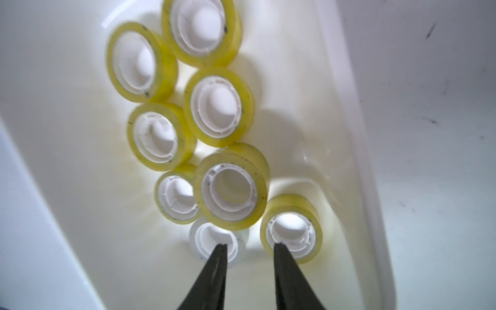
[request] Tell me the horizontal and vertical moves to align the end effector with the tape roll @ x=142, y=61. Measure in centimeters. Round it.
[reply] 8 left, then 9 up
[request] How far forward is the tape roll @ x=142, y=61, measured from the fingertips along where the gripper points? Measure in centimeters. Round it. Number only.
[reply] 8
